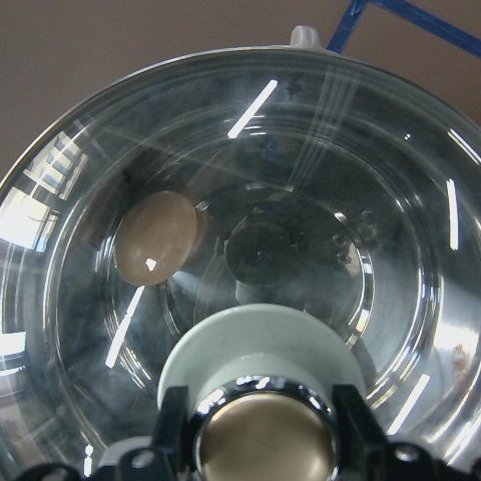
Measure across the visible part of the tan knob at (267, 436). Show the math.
Actual size ≈ 3.7 cm
Opposite edges: (200, 436), (332, 436)
Size in pixels = 332 − 200 = 132 px
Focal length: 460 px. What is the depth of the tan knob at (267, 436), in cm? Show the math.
Depth = focal length × actual size / size in pixels = 460 × 3.7 / 132 = 12.9 cm
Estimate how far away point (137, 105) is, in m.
0.183
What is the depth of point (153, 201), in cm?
24.2
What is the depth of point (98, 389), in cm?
23.6
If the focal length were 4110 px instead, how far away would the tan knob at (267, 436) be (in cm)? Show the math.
Depth = focal length × actual size / size in pixels = 4110 × 3.7 / 132 = 115.2 cm
